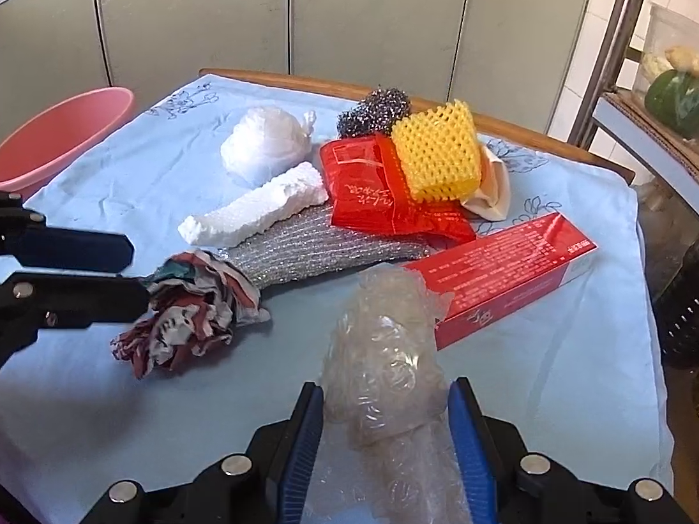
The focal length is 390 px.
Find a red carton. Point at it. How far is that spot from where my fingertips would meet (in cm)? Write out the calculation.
Where the fingertips would meet: at (388, 397), depth ≈ 12.9 cm
Red carton: at (498, 273), depth ≈ 20.9 cm
Forward = object depth − fingertip depth = 20.9 − 12.9 = 8.0 cm
Right of the fingertips ≈ 6.1 cm
Down from the fingertips ≈ -4.5 cm
Total distance = √(forward² + right² + down²) = √(8.0² + 6.1² + (-4.5)²) = 11.0 cm
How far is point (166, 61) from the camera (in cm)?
61.6
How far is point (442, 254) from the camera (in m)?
0.215
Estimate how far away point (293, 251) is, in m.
0.219
